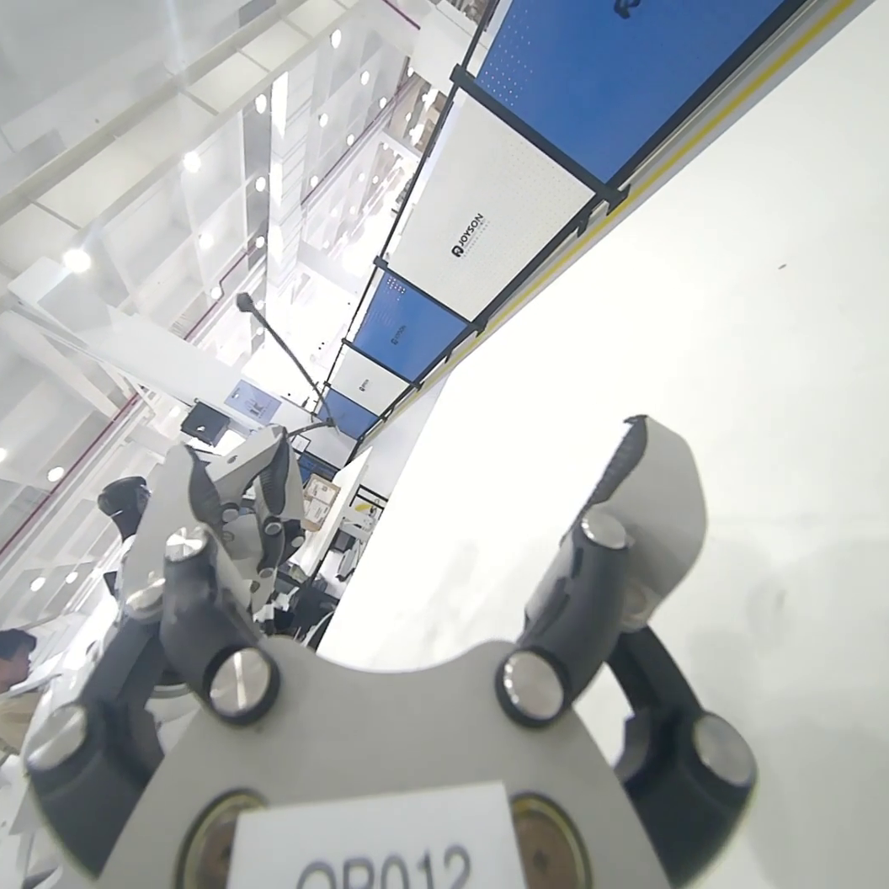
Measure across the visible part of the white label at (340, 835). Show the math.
True size ≈ 3.3 cm
Edge pixels: (235, 835), (513, 835)
Size in pixels = 513 - 235 = 278 px
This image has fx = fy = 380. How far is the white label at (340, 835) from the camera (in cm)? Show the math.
Depth = focal length * true size / size in pixels = 380 * 3.3 / 278 = 4.5 cm
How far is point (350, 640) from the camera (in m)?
0.475
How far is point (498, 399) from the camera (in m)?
0.450
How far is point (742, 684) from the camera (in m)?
0.129
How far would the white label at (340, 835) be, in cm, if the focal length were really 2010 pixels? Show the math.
Depth = focal length * true size / size in pixels = 2010 * 3.3 / 278 = 23.9 cm
